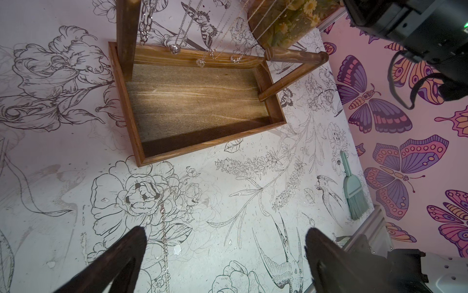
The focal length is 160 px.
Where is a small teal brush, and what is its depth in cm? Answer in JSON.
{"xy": [355, 195], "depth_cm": 52.6}
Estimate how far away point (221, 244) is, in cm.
26.4
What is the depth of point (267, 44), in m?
0.430
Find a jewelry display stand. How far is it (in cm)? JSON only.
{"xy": [190, 108], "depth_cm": 28.4}
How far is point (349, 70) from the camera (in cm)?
66.6
